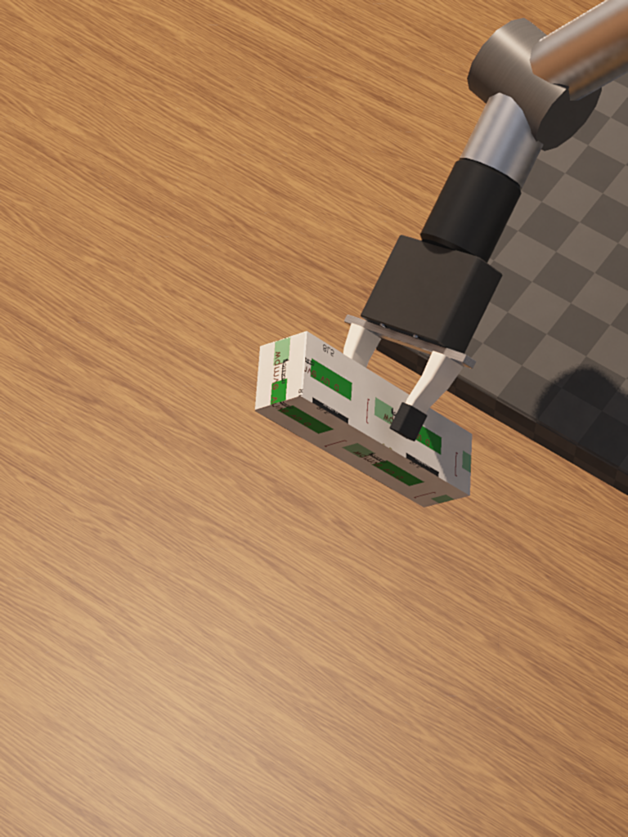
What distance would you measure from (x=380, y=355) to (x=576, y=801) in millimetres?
599

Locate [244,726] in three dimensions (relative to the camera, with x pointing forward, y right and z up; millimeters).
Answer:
(2393, -75, -331)

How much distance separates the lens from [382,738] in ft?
7.830

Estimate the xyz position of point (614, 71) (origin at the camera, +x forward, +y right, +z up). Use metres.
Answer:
(1.476, 0.199, 0.230)

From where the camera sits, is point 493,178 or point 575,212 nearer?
point 493,178

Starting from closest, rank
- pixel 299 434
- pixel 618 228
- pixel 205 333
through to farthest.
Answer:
1. pixel 299 434
2. pixel 618 228
3. pixel 205 333

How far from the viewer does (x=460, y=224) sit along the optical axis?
4.929ft

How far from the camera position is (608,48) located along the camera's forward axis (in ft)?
4.788

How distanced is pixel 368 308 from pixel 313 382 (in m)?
0.112

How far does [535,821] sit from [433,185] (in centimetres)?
84.9

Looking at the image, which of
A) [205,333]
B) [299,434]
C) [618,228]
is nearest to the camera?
[299,434]

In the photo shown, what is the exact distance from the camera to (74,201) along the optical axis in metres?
2.771

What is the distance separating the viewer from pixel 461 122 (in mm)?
2841

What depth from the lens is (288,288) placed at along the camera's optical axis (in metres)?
2.701

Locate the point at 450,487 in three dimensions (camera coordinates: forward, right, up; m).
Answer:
(1.546, 0.095, -0.048)

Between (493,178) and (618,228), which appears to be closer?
(493,178)

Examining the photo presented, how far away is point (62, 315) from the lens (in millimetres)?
2678

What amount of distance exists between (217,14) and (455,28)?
1.028 ft

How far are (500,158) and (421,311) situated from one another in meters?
0.117

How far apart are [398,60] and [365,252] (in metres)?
0.312

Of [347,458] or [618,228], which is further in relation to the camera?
[618,228]

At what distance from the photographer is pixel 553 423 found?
166.3 cm

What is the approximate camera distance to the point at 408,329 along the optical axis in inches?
59.18
